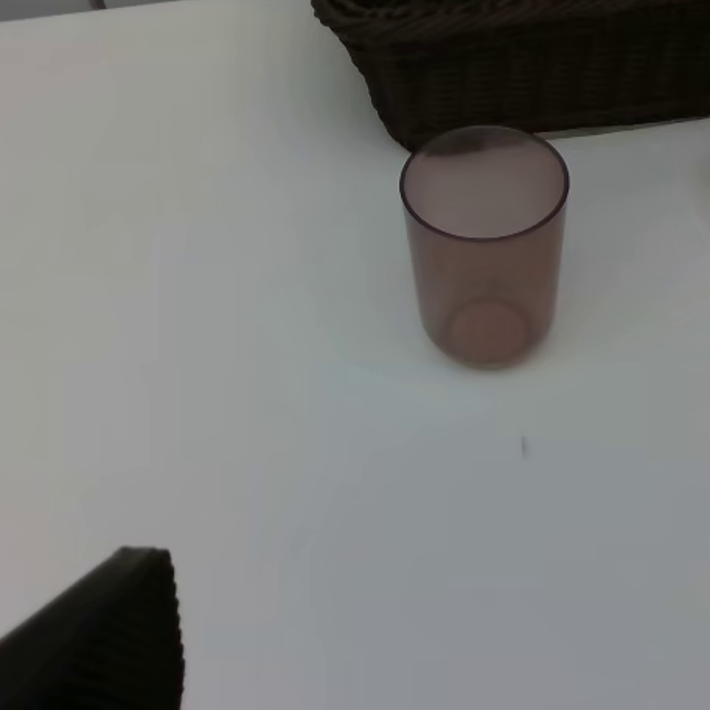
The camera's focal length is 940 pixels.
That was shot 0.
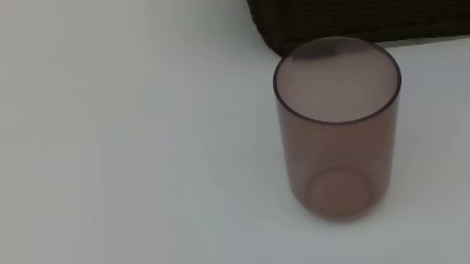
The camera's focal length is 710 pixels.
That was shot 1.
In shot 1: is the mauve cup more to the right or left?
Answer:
right
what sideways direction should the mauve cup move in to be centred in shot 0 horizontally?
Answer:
left
